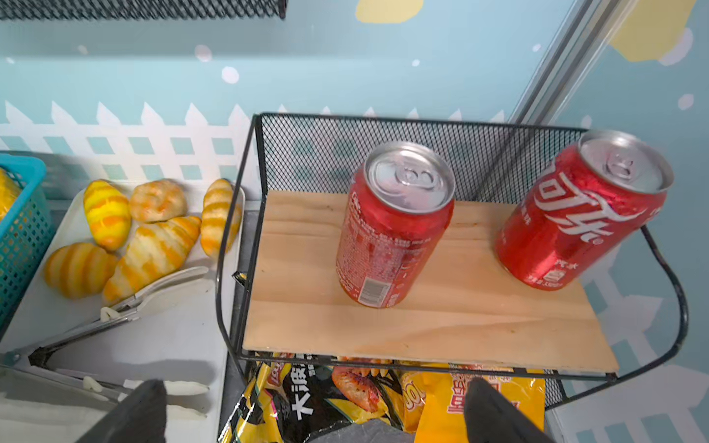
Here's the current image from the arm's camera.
> Which has the lower depth value, pixel (227, 37) or pixel (573, 299)?
pixel (573, 299)
> Of pixel (655, 335) and pixel (81, 185), which sits deeper in the scene?
pixel (81, 185)
> From this vantage point, how far off is pixel (48, 117)?
398 mm
